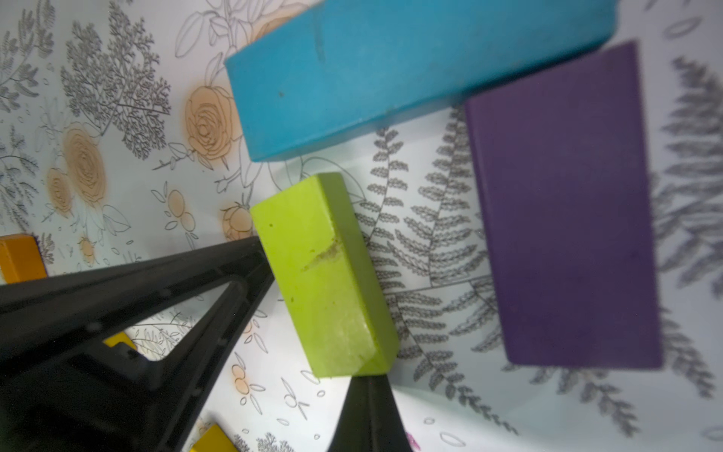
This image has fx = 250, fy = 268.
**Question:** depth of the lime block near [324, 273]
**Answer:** ~3.0 inches

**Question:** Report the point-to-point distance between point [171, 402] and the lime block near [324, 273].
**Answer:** ~2.4 inches

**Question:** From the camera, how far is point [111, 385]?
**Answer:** ~2.9 inches

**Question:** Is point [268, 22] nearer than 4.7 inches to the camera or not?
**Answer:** Yes

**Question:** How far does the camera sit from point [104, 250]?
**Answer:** ~6.1 inches

